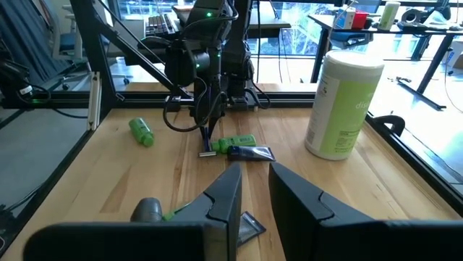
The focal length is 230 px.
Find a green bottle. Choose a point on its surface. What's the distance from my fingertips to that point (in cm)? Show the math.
Where the fingertips would meet: at (258, 169), depth ≈ 10.9 cm
Green bottle: at (243, 140), depth ≈ 52.3 cm
Forward = object depth - fingertip depth = 52.3 - 10.9 = 41.4 cm
Right of the fingertips ≈ 0.6 cm
Down from the fingertips ≈ 0.4 cm
Distance = sqrt(forward^2 + right^2 + down^2) = sqrt(41.4^2 + 0.6^2 + 0.4^2) = 41.4 cm
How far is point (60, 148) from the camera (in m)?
0.543
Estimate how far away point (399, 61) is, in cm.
364.4
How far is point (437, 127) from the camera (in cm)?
220.7
